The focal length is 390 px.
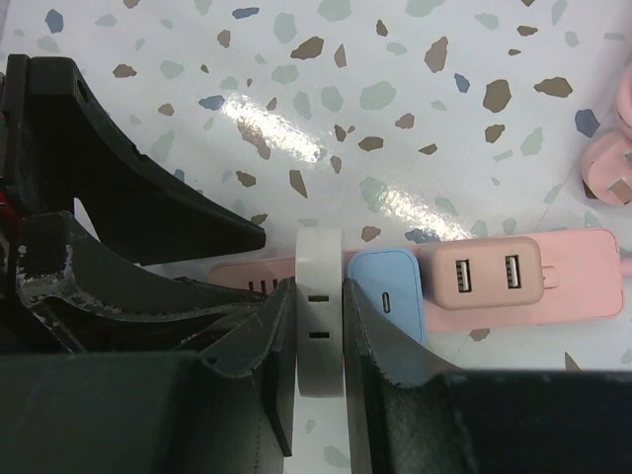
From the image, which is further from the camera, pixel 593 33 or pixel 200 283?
pixel 593 33

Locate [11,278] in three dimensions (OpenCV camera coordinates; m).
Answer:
(-0.080, 0.009, 0.098)

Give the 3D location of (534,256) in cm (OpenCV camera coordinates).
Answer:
(7.8, 0.5, 14.2)

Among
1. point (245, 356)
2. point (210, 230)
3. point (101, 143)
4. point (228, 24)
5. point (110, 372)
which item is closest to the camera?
point (110, 372)

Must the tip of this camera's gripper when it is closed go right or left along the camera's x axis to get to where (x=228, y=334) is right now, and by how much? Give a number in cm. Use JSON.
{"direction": "left", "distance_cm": 2.1}

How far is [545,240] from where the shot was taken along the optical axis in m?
0.185

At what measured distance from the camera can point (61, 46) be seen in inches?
9.62

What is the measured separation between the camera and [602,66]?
20.9 cm

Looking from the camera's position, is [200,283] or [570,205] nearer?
[200,283]

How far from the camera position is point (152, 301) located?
121 millimetres

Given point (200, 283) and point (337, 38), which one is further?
point (337, 38)

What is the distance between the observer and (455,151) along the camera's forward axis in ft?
0.711

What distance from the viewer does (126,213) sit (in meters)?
0.162

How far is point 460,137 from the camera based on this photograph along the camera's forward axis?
217 mm

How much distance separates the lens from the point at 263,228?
0.228 m

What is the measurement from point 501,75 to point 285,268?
16.0 centimetres

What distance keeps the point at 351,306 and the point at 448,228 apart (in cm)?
11.7

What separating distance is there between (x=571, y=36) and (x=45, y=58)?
0.248 m

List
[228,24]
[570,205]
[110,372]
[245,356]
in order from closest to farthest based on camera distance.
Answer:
[110,372], [245,356], [570,205], [228,24]

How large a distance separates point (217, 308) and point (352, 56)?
0.535ft

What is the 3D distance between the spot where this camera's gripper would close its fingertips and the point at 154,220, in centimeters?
8.1

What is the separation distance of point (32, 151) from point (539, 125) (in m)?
0.231

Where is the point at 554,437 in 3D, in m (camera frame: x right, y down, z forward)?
(0.019, 0.016, 0.031)

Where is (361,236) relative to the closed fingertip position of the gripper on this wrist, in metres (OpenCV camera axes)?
(0.023, -0.022, 0.072)

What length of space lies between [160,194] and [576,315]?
0.643 feet

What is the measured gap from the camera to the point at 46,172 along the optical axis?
0.404 feet

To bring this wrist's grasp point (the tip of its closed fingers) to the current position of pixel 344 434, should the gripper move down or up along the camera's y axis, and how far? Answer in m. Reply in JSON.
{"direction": "down", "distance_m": 0.092}
